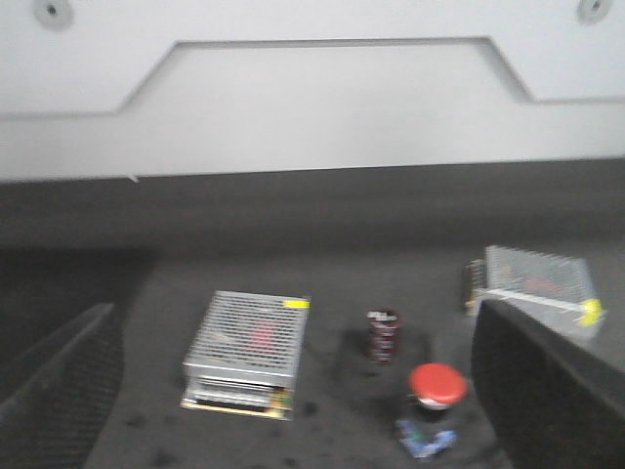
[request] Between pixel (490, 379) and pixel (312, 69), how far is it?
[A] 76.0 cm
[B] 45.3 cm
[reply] [A] 76.0 cm
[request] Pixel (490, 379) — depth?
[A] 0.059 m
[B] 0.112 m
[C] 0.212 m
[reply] [B] 0.112 m
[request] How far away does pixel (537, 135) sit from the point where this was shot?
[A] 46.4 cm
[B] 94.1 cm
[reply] [B] 94.1 cm
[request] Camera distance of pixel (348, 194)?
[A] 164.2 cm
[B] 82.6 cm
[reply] [B] 82.6 cm
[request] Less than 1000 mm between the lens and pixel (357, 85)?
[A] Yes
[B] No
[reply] [A] Yes
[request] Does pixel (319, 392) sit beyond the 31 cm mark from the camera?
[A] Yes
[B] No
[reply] [A] Yes
